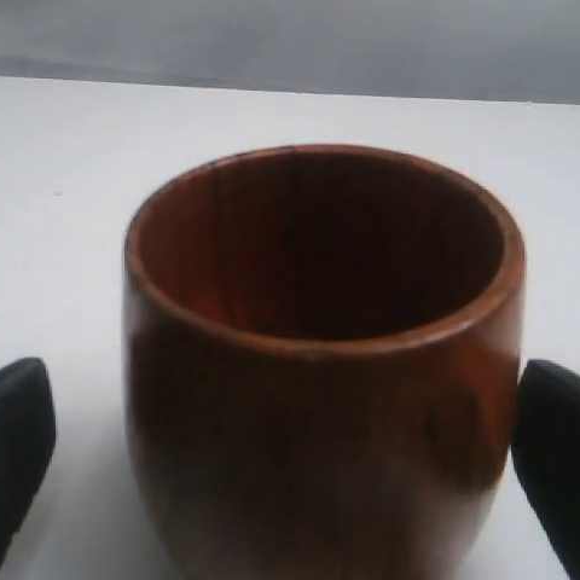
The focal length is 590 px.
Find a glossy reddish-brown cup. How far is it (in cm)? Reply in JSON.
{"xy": [325, 293], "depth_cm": 14.4}
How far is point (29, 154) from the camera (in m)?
0.318
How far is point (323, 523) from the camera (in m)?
0.086
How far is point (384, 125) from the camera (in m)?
0.351
